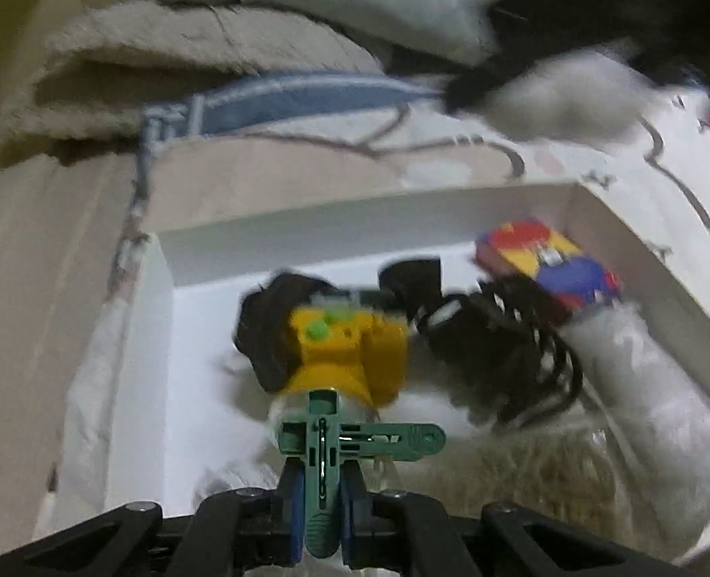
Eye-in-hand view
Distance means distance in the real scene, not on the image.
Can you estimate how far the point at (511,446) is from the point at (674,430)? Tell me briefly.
Around 0.100 m, point to point.
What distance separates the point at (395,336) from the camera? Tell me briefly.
0.239 m from the camera.
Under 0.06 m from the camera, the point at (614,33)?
no
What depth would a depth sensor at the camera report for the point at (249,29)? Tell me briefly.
0.524 m or so.
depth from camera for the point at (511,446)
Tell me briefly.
About 0.207 m.
